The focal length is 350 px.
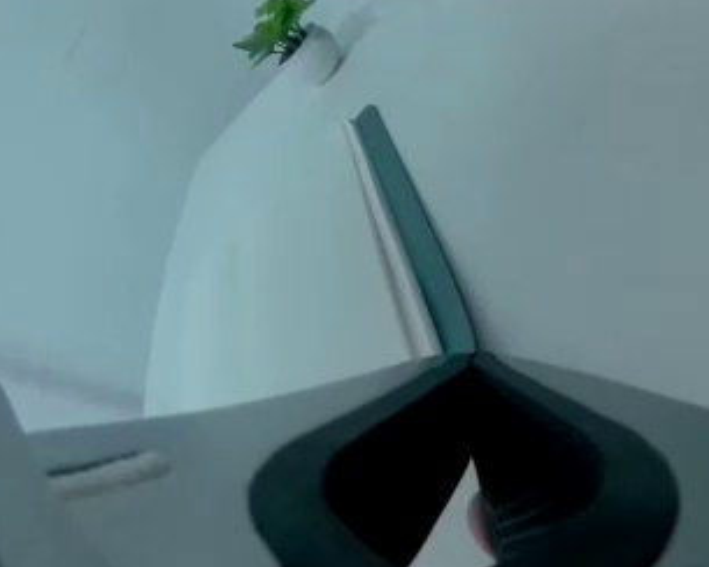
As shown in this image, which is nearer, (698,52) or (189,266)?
(698,52)

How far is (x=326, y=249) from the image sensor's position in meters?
0.227

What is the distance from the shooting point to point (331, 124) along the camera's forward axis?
0.908ft

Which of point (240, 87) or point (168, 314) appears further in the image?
point (240, 87)

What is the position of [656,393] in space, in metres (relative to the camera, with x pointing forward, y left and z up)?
(0.088, -0.091, -0.043)

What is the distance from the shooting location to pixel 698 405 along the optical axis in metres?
0.076

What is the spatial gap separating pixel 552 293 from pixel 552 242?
0.066ft

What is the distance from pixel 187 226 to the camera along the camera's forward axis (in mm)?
545

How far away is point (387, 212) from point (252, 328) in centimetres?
14.9

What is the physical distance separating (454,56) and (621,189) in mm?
145

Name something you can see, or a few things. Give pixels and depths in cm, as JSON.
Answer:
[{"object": "dark cover", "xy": [412, 228], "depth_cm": 17.5}]

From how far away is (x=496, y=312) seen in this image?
0.133 m

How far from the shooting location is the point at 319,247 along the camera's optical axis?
0.769 feet

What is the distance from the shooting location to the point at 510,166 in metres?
0.139

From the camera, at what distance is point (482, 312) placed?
138 mm

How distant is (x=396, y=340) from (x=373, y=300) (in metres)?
0.027

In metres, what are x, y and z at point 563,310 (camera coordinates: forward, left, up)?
(0.113, -0.073, -0.013)

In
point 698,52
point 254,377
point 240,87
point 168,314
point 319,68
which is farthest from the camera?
point 240,87
